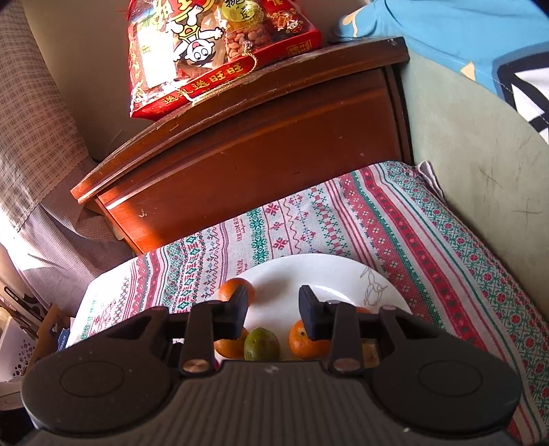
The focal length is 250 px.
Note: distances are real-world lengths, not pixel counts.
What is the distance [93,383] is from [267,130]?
27.4cm

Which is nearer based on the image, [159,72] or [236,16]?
[236,16]

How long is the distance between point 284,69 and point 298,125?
0.068m

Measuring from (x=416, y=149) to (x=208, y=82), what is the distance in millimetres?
372

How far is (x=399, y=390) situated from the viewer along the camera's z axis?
0.143 ft

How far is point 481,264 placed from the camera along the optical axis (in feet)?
0.490

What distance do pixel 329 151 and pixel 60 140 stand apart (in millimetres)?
627

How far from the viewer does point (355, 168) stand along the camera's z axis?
0.302 metres

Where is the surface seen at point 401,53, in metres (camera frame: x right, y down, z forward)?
(0.139, -0.188, 0.197)

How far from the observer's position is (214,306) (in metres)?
0.094

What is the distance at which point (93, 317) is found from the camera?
320 mm

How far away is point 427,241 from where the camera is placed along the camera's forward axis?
0.645 ft

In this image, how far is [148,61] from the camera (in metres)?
0.371

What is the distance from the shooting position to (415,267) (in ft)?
0.616

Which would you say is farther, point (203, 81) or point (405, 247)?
point (203, 81)

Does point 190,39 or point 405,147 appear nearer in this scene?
point 405,147

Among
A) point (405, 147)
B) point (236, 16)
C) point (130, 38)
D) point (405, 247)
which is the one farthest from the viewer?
point (130, 38)

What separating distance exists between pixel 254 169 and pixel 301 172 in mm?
57

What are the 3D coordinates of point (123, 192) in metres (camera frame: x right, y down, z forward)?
(-0.208, -0.054, 0.316)

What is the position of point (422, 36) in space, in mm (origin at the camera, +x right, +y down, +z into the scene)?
(132, -169, 143)

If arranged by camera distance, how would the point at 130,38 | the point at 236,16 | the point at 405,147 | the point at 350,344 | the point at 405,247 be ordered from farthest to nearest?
the point at 130,38, the point at 236,16, the point at 405,147, the point at 405,247, the point at 350,344

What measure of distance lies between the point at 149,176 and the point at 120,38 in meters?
0.561

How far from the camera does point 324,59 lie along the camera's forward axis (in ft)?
0.683
